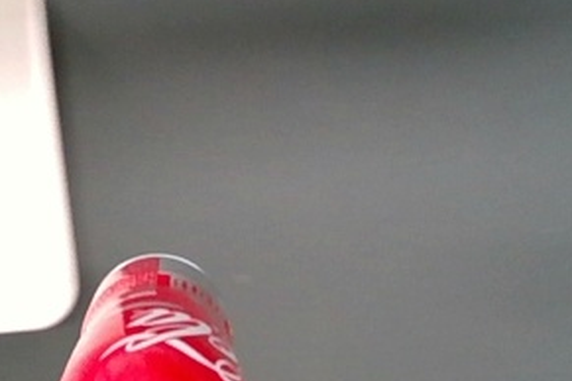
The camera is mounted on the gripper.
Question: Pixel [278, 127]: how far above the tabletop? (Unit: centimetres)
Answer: Its height is 0.0 cm.

